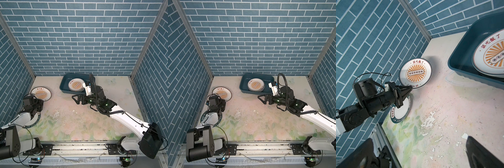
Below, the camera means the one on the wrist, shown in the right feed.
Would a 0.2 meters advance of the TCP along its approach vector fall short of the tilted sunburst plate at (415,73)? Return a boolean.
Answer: True
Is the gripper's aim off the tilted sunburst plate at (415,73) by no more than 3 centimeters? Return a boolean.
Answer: False
